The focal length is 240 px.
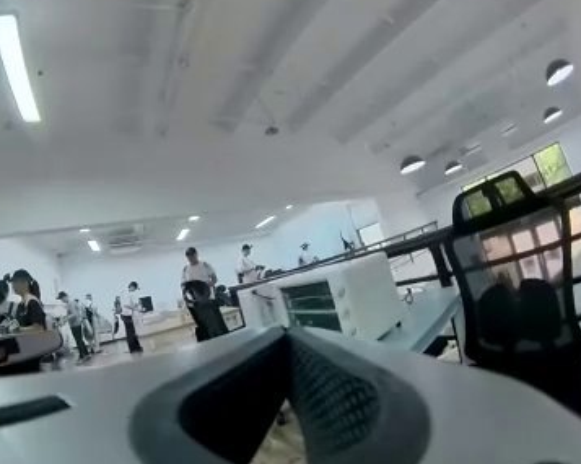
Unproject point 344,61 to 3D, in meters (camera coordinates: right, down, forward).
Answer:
(0.816, -2.522, 3.092)

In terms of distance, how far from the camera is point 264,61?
8.931 ft

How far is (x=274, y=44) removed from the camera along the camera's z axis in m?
2.506

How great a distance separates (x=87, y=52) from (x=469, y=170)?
24.904 ft

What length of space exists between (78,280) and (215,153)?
4.240 meters

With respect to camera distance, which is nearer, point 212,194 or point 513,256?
point 513,256

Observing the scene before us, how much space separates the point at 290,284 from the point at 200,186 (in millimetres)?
3012

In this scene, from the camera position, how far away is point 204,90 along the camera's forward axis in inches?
113.13

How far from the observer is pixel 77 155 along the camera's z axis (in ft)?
8.351

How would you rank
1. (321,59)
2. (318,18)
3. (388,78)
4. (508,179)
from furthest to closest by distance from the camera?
(388,78) > (321,59) > (318,18) > (508,179)

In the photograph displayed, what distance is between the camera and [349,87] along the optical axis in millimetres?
3653

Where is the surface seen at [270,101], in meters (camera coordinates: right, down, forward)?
(-0.316, -2.108, 3.631)

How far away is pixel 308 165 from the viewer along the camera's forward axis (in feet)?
15.407

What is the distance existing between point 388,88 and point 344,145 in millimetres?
1681

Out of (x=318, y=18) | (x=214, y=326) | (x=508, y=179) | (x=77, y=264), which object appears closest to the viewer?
(x=508, y=179)

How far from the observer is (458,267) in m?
0.950

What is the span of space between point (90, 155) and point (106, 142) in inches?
11.60

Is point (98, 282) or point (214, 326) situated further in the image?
point (98, 282)

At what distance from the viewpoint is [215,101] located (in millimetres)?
3162

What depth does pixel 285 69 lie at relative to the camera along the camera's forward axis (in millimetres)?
2994

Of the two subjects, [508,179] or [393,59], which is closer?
[508,179]

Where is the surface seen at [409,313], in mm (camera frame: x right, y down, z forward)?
(466, 327, 905)

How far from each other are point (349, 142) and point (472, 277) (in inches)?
189.09
